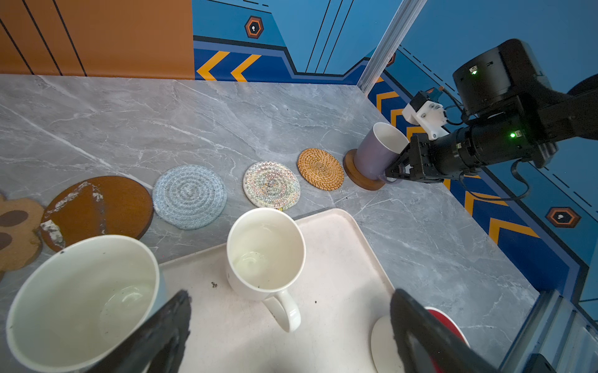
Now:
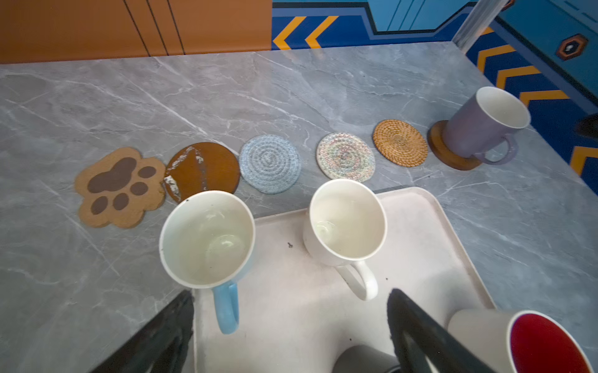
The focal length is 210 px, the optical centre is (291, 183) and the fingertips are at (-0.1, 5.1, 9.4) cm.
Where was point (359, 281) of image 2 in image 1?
[284, 312]
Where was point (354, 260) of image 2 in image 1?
[275, 291]
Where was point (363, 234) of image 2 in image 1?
[285, 262]
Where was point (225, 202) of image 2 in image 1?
[122, 247]
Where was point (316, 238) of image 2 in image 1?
[234, 274]
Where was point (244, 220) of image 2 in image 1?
[147, 267]
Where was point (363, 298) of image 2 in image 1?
[287, 330]
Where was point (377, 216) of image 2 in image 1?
[297, 242]
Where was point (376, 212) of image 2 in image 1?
[296, 238]
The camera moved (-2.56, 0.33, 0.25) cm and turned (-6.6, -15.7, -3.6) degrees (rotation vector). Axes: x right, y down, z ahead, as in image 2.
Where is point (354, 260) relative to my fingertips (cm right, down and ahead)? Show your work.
Same point in image 1: (275, 291)
Lens distortion: small
Corrected for the turn = (275, 291) rotated by (6.6, 15.7, 3.6) degrees = (327, 264)
Shift in x = 327 - 354 = -27 px
Pixels from centre = 327 - 291 = 36 px
Depth = (focal length * move right - pixels from centre * move ahead) / shift = (210 * (-2.56) - 36 * 0.25) / (-27) = (-537.6 - 9) / (-27) = -546.6 / (-27) = 20.2 cm
Right of the camera ~ 6.1 cm
Down from the camera ~ 7.0 cm
From the fingertips = (right, down, depth) - fingertips = (6.1, 7.0, 20.2) - (-0.1, 5.1, 9.4) = (6.2, 1.9, 10.8) cm
Between the fingers? no
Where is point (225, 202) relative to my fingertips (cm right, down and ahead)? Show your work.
Same point in image 1: (122, 247)
Lens distortion: small
Corrected for the turn = (122, 247) rotated by (6.6, 15.7, 3.6) degrees = (202, 206)
Shift in x = 202 - 225 = -23 px
Pixels from centre = 202 - 291 = -89 px
Depth = (focal length * move right - pixels from centre * move ahead) / shift = (210 * (-2.56) - (-89) * 0.25) / (-23) = (-537.6 - (-22.25)) / (-23) = -515.35 / (-23) = 22.4 cm
Right of the camera = (x - centre x) * depth / focal length = (225 - 291) * 22.4 / 210 = -7.0 cm
Down from the camera = (y - centre y) * depth / focal length = (202 - 183) * 22.4 / 210 = 2.0 cm
From the fingertips = (right, down, depth) - fingertips = (-7.0, 2.0, 22.4) - (-0.1, 5.1, 9.4) = (-6.9, -3.1, 13.0) cm
Between the fingers? no
